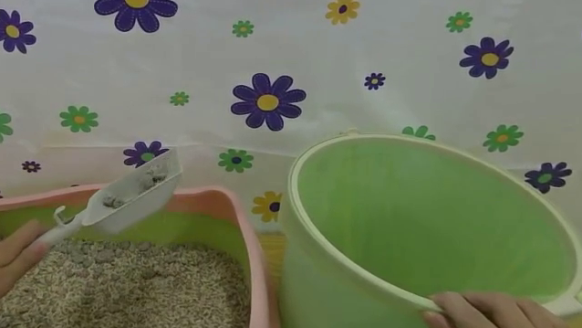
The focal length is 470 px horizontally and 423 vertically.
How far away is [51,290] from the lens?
61.1cm

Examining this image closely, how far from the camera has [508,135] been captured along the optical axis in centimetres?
71.0

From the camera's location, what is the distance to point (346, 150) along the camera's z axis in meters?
0.590

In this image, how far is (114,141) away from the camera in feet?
2.075

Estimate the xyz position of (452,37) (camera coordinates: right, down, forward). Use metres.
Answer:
(0.194, -0.172, 0.600)

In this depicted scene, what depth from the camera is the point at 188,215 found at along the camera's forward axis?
66.9 cm

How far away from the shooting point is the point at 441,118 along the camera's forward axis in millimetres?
681

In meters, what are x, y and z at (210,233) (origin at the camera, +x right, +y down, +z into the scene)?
(-0.119, 0.113, 0.695)

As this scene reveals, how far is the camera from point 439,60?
61.5 centimetres

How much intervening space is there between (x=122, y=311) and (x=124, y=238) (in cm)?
11.9

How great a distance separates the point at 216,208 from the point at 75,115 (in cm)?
24.4

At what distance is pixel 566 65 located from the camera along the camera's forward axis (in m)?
0.639

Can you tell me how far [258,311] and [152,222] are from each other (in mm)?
250

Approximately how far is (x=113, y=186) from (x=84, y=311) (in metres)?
0.231

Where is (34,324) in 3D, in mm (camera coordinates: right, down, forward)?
(-321, 225, 569)

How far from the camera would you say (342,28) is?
0.567m
